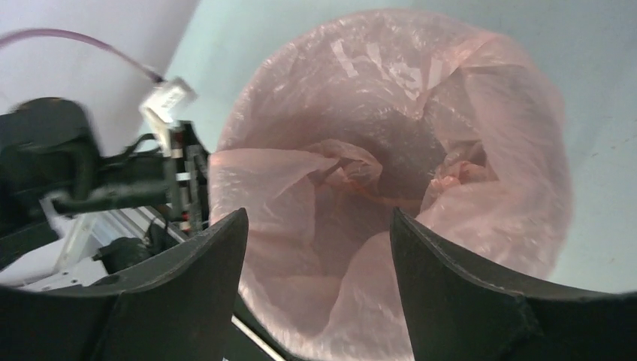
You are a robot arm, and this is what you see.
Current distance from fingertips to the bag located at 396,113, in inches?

9.3 inches

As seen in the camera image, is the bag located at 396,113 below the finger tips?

no

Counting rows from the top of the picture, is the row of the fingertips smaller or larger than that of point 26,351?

smaller

